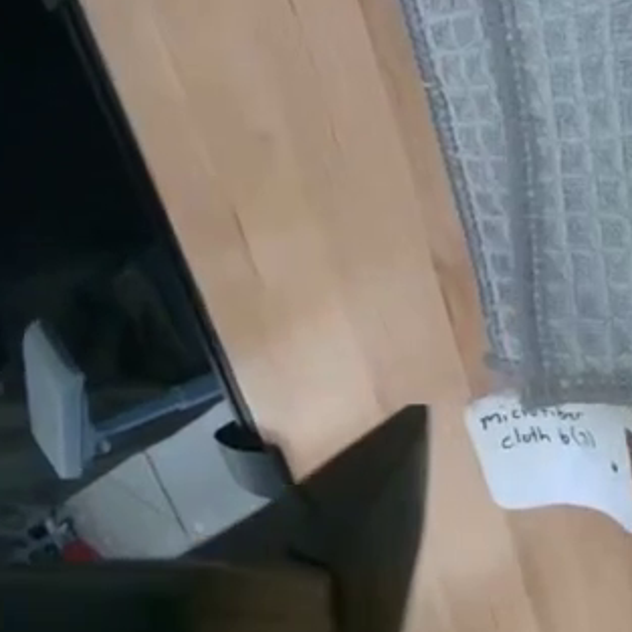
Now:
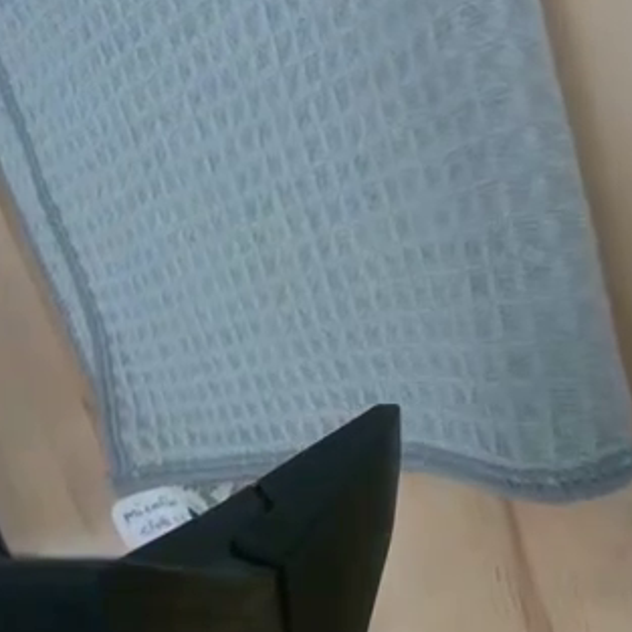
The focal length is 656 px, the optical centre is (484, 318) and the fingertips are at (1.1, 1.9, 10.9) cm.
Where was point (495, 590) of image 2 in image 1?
out of view
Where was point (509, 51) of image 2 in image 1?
out of view
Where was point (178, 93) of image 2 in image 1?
out of view
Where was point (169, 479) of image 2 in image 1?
[622, 397]
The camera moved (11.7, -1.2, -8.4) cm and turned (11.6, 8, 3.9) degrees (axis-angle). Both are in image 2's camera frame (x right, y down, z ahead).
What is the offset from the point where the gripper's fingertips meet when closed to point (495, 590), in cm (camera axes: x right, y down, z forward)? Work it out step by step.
Same point in image 1: out of view, so can't triangulate
Estimated depth ≈ 17.1 cm
Right of the camera = (x - centre x) * depth / focal length = (495 - 484) * 17.1 / 656 = 0.3 cm
Down from the camera = (y - centre y) * depth / focal length = (590 - 318) * 17.1 / 656 = 7.1 cm
Offset = (right, down, depth) - fingertips = (0.3, 7.1, 17.1) - (1.1, 1.9, 10.9) = (-0.8, 5.2, 6.2) cm
Between the fingers? no
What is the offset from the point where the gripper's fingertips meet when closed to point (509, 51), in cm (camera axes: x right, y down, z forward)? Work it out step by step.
Same point in image 1: out of view, so can't triangulate
Estimated depth ≈ 11.9 cm
Right of the camera = (x - centre x) * depth / focal length = (509 - 484) * 11.9 / 656 = 0.5 cm
Down from the camera = (y - centre y) * depth / focal length = (51 - 318) * 11.9 / 656 = -4.8 cm
Offset = (right, down, depth) - fingertips = (0.5, -4.8, 11.9) - (1.1, 1.9, 10.9) = (-0.6, -6.7, 1.0) cm
Between the fingers? no
